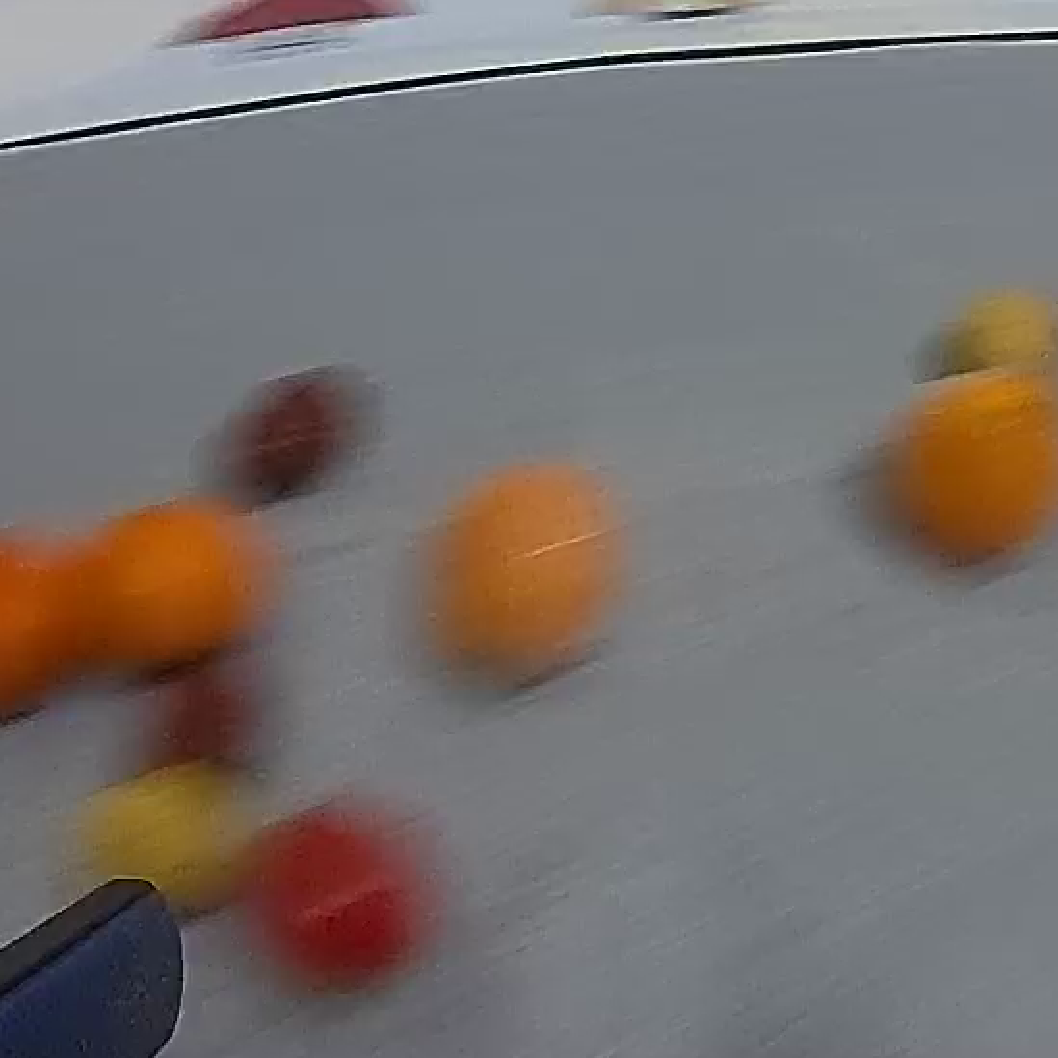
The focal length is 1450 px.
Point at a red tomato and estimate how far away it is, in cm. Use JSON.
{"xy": [338, 887], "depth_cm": 20.7}
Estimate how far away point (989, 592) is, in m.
0.281
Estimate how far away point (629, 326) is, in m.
0.345
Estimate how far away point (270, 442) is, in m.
0.297
